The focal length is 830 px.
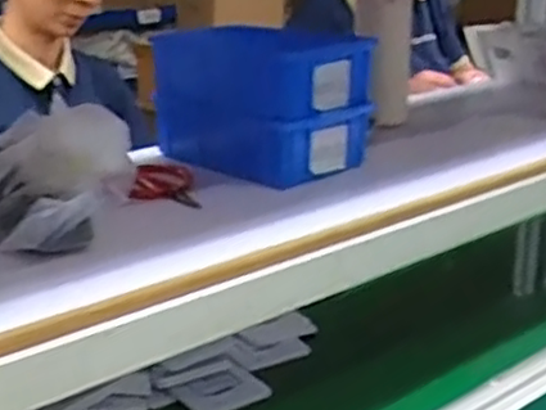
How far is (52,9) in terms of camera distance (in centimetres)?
125.3

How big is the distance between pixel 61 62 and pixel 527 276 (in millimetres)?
867

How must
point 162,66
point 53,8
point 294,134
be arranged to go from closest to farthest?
point 294,134, point 162,66, point 53,8

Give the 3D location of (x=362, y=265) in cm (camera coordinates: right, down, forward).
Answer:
(7.4, 5.0, 70.2)

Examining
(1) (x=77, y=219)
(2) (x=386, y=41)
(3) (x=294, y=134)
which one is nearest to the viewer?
(1) (x=77, y=219)

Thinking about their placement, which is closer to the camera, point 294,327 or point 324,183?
point 324,183

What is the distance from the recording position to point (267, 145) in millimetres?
743

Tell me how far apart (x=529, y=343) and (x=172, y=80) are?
0.647m

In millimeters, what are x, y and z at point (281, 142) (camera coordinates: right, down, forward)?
(8, -55, 730)

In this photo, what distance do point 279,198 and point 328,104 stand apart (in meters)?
0.096

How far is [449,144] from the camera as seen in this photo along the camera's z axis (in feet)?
2.965

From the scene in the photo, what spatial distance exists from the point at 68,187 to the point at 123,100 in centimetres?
96.6

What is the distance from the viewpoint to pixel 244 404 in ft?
2.752

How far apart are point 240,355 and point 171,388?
96mm

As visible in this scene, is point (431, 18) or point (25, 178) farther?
point (431, 18)

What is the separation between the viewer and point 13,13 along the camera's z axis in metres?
1.271

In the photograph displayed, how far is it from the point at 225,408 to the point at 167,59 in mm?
348

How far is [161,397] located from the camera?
32.93 inches

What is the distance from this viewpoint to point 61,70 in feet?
4.387

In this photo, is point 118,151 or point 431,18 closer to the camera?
point 118,151

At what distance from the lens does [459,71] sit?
1.766 metres

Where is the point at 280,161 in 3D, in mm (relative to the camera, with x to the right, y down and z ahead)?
(7, -39, 744)

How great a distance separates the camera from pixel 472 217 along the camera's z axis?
0.720 m
